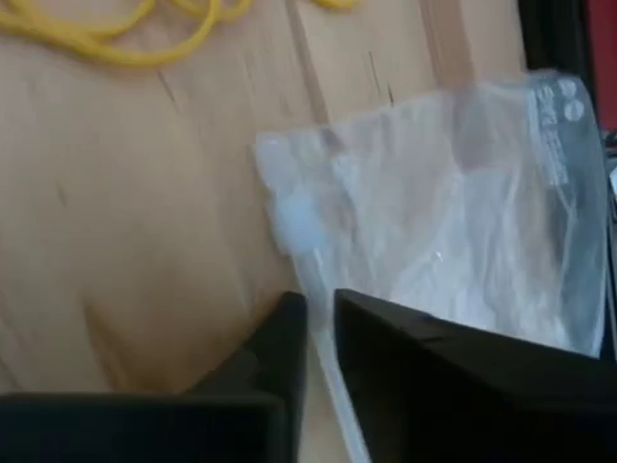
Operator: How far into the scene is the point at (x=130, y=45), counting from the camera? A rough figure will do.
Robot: About 0.07 meters.
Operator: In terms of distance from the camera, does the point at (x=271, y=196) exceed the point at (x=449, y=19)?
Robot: No.
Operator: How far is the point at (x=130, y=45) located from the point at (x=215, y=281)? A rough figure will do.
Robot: About 0.05 meters.
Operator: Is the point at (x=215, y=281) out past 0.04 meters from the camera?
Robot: Yes.
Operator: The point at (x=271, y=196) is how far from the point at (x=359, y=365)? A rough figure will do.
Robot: About 0.04 meters.
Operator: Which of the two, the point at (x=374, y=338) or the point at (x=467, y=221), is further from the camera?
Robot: The point at (x=467, y=221).
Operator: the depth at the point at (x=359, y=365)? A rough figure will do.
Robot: About 0.08 meters.
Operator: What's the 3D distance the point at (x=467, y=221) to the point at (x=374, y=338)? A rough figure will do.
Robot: About 0.09 meters.
